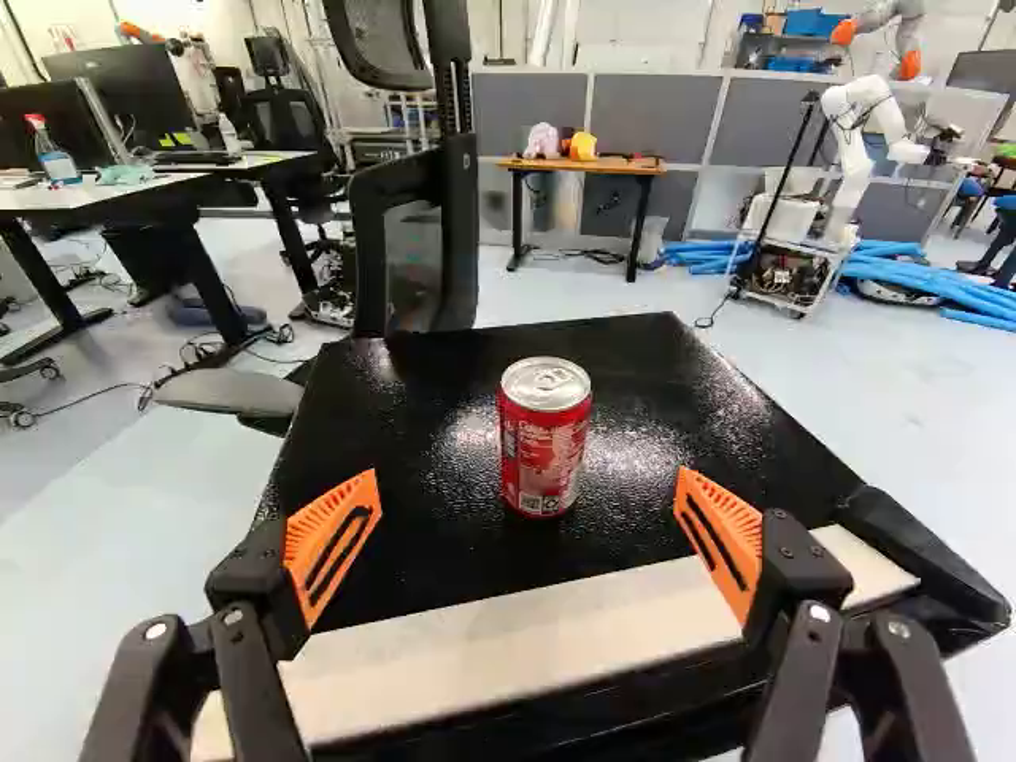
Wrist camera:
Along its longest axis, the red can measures 11 cm.
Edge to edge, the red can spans 5 cm.
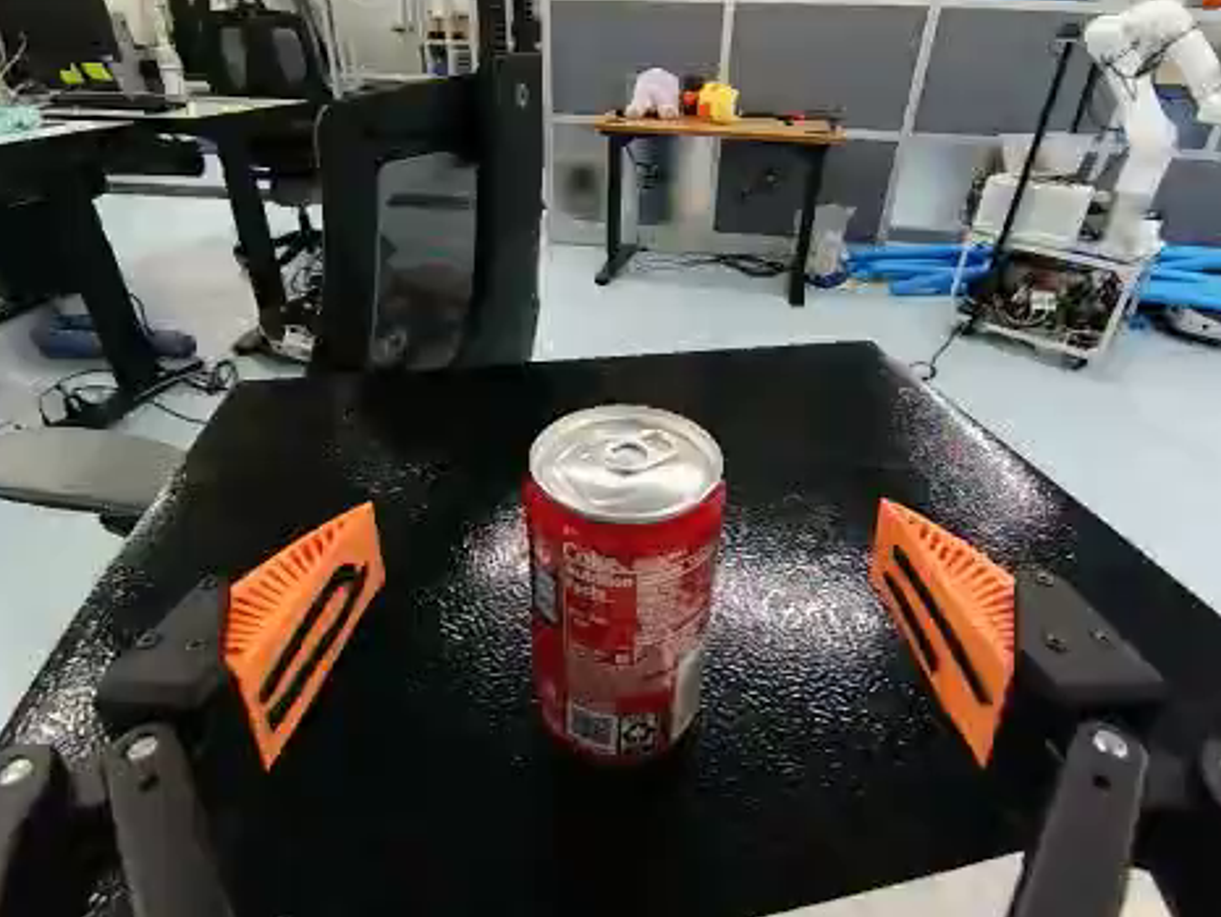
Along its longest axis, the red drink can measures 11 cm.
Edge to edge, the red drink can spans 5 cm.
